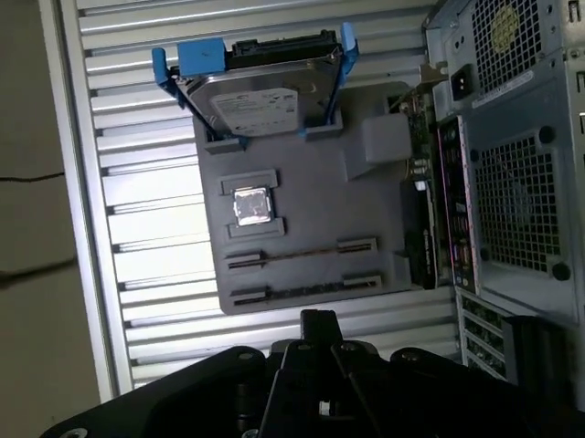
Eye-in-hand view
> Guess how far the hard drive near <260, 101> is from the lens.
approx. 25.5cm
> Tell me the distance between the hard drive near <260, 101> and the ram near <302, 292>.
approx. 19.0cm
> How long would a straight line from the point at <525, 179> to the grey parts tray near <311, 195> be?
approx. 18.1cm
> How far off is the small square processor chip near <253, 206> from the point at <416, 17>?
approx. 25.0cm
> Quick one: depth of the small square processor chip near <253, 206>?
approx. 34.6cm
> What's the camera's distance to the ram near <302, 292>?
approx. 36.0cm
